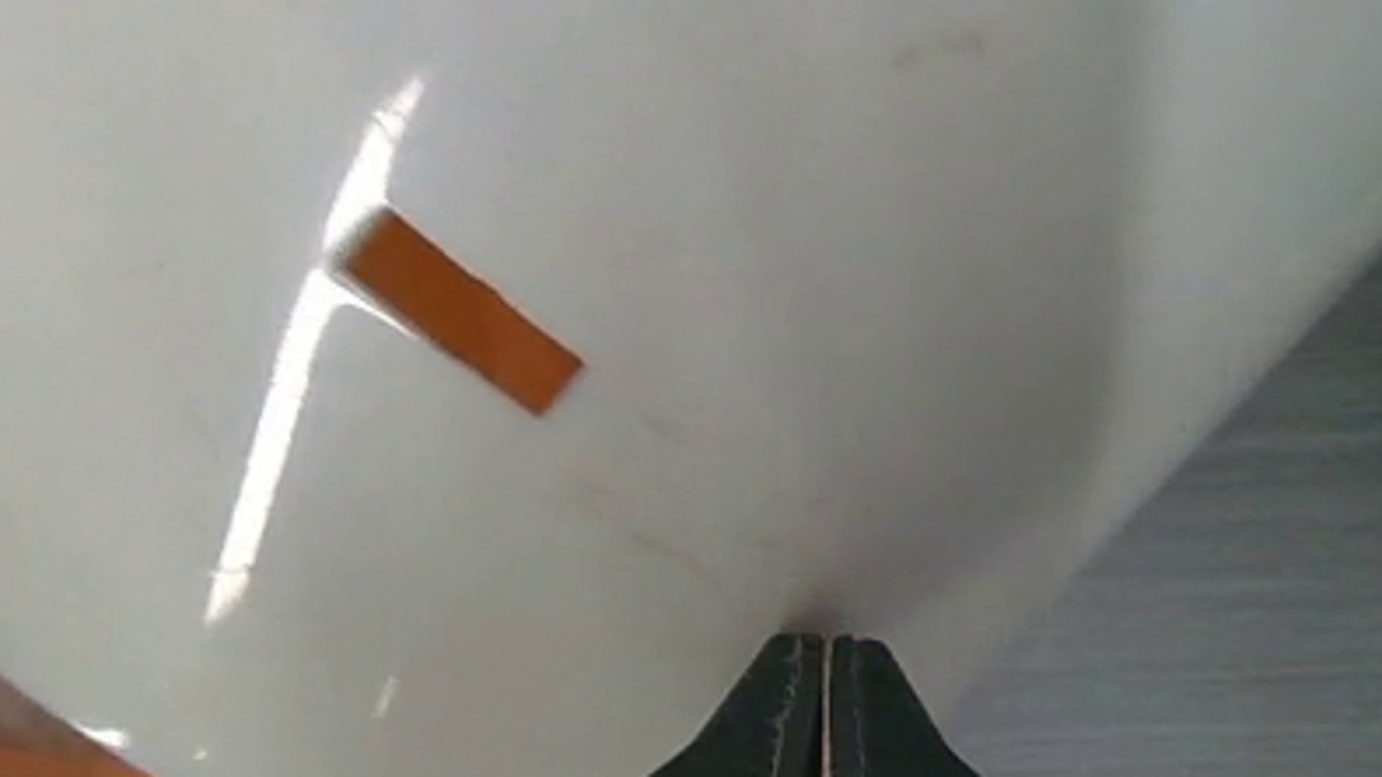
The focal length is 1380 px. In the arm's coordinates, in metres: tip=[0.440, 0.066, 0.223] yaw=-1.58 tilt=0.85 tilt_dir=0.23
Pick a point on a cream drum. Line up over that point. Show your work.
Cream drum: pixel (767, 110)
Going straight down, the gripper lands at: (815, 657)
Error right in the picture ≈ -0.001 m
Error up in the picture ≈ 0.055 m
Picture right, in the arm's axes = (cos(yaw), sin(yaw)) = (cos(-1.58), sin(-1.58)) = (-0.009, -1.000)
Picture up, in the arm's axes = (-sin(yaw), cos(yaw)) = (1.000, -0.009)
Move = error right × picture right + error up × picture up = -0.001 × (-0.009, -1.000) + 0.055 × (1.000, -0.009) = (0.055, 0.001) m
New position = tip + move = (0.440, 0.066) + (0.055, 0.001) = (0.495, 0.067) m
Length of the move = √(0.055² + 0.001²) = 0.055 m
Lined up to begin with (within 0.02 m)? 0.055 ≥ 0.02, so no
